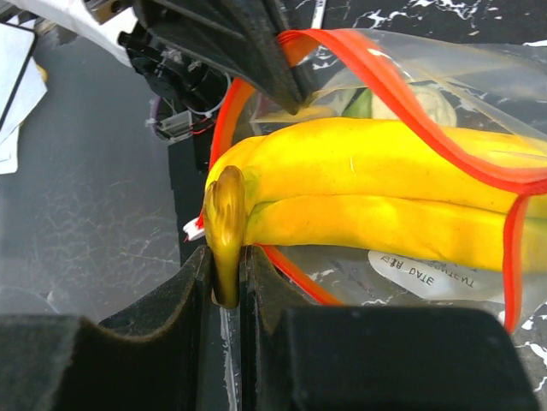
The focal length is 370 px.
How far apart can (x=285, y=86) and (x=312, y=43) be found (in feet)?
0.061

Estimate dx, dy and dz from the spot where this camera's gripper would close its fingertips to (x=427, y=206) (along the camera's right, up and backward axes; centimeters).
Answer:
(9.2, 1.8, -3.3)

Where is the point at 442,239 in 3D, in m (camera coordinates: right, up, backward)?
(0.080, -0.016, -0.181)

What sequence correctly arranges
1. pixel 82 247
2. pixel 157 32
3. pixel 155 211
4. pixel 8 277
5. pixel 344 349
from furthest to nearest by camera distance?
1. pixel 8 277
2. pixel 82 247
3. pixel 155 211
4. pixel 157 32
5. pixel 344 349

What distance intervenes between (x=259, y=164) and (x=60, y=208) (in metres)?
0.484

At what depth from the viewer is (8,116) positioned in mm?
638

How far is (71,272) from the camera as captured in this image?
19.75 inches

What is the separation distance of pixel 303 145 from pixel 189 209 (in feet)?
0.958

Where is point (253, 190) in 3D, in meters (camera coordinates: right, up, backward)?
(-0.010, 0.007, -0.179)

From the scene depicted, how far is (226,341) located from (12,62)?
657mm

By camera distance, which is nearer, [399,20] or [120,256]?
[399,20]

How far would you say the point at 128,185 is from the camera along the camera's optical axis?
1.640 ft

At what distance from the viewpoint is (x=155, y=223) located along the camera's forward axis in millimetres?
464

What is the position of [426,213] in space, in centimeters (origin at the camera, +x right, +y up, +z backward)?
(7.3, -0.4, -18.2)

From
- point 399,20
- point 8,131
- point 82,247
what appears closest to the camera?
point 399,20

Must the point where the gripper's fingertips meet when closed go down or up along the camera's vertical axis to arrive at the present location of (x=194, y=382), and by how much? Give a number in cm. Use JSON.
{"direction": "down", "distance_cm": 2.3}

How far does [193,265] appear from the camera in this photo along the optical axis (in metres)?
0.115

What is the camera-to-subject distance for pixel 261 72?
0.152 m

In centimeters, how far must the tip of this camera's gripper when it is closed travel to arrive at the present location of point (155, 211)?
34.7

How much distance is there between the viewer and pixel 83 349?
0.033 m

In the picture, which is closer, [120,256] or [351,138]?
[351,138]

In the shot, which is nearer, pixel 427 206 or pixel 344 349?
pixel 344 349

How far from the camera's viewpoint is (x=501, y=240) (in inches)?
6.69

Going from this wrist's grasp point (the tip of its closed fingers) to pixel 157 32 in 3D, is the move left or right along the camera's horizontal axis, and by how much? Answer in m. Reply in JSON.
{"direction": "left", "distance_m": 0.034}

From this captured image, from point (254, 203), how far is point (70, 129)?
524mm

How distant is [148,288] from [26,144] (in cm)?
38.8

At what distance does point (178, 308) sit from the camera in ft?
0.261
